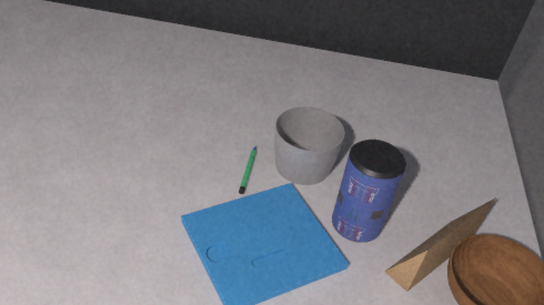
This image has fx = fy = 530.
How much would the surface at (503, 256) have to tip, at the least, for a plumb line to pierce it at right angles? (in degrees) 64°
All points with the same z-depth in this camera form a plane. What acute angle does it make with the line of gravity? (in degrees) 42°
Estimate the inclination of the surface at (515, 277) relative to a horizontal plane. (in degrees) 50°
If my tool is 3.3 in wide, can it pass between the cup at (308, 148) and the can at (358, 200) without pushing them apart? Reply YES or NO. NO
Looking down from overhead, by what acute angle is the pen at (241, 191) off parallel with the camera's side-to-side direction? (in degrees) 80°
